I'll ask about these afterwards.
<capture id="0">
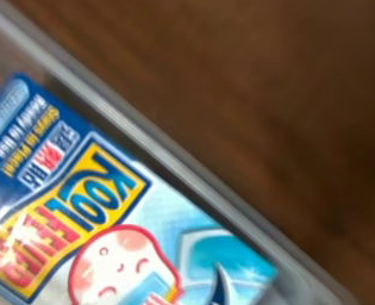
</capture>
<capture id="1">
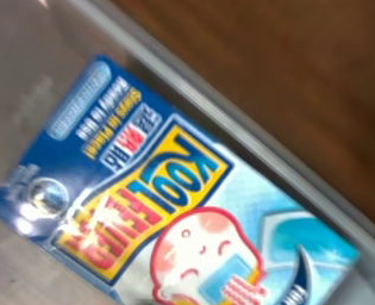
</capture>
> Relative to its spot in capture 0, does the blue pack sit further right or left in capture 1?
Right.
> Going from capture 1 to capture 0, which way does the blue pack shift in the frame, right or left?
Left.
